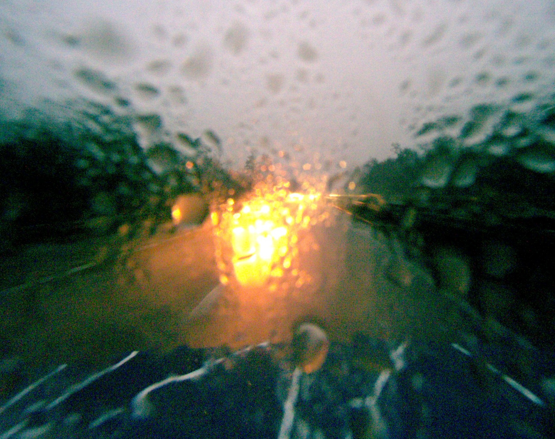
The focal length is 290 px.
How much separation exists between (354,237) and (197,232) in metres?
7.67

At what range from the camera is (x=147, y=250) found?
10.3 m

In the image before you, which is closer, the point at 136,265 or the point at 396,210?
the point at 136,265

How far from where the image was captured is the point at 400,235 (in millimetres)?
9798

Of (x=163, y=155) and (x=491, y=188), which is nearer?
(x=491, y=188)

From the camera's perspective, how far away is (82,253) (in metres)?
10.2

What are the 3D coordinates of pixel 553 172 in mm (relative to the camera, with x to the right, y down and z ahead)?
(32339, -5359, 30584)

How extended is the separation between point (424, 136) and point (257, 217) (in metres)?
69.9

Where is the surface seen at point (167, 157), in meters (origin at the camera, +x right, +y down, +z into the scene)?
(-20.54, -11.79, 56.85)

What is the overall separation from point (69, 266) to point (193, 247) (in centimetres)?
321

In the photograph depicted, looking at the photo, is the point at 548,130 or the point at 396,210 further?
the point at 548,130

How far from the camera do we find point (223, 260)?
8.03 meters

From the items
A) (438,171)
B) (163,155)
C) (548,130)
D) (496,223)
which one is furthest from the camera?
(438,171)

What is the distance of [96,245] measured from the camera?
11.9m

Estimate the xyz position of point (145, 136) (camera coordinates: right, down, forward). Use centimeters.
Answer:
(-2642, -1703, 6092)

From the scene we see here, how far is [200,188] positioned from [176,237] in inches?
1443

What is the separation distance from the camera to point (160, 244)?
11.2 metres

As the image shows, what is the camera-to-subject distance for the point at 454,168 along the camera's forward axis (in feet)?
201

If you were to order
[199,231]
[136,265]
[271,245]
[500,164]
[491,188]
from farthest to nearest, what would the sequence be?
[491,188]
[500,164]
[199,231]
[271,245]
[136,265]

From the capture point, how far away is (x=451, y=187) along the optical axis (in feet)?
207

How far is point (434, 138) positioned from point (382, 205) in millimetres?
68634

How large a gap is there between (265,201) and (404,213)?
11.8 metres

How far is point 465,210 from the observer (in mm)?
6815
